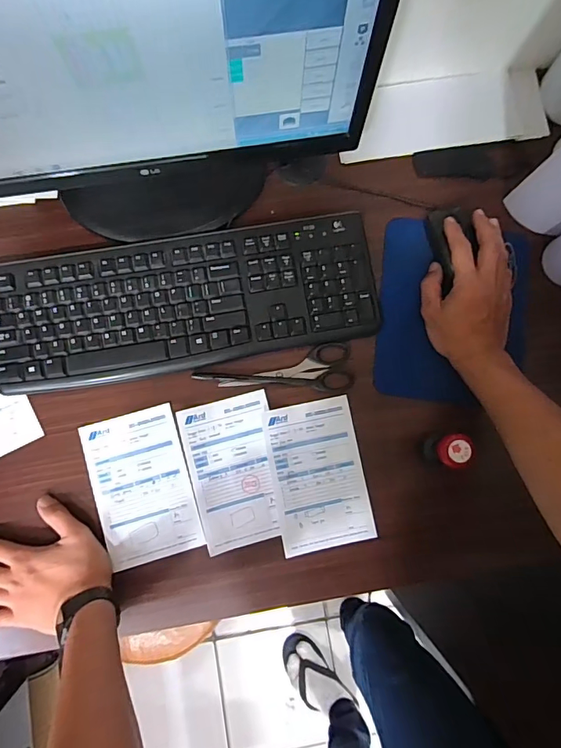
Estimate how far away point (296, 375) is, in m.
0.519
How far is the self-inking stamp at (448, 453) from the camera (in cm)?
48.4
